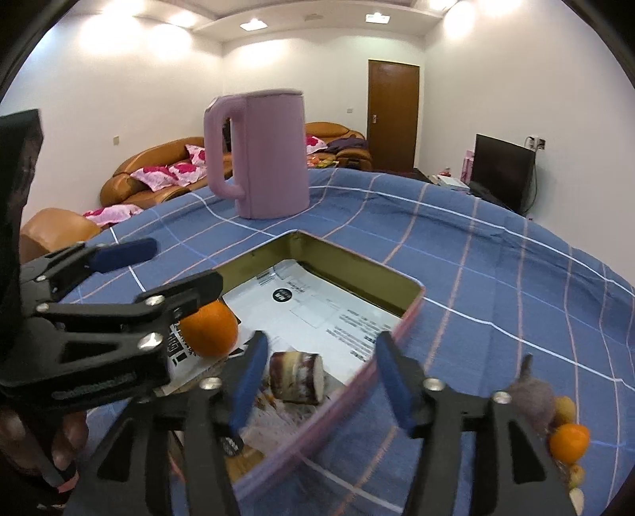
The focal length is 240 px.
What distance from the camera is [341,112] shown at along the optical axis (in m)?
3.456

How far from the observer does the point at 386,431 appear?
0.423 feet

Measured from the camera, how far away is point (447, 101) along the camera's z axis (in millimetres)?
2229

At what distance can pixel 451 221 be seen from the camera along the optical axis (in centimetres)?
31.6

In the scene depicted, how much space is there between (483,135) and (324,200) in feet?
6.026

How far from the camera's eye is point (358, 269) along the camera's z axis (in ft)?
0.716

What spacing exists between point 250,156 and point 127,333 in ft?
1.103

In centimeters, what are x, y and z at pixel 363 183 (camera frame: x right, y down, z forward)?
(7.6, -15.8, 40.4)

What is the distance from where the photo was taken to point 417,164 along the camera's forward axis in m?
3.840

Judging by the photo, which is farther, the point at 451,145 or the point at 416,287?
the point at 451,145

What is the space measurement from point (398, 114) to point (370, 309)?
438.5 cm

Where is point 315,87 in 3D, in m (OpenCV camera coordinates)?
(-0.078, -3.124, 3.223)

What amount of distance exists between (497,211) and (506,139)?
1.823 m

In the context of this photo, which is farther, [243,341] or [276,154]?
[276,154]

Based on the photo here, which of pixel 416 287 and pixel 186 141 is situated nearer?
pixel 416 287

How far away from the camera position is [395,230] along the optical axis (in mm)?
343

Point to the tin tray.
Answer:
(413,302)

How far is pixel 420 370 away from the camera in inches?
3.26
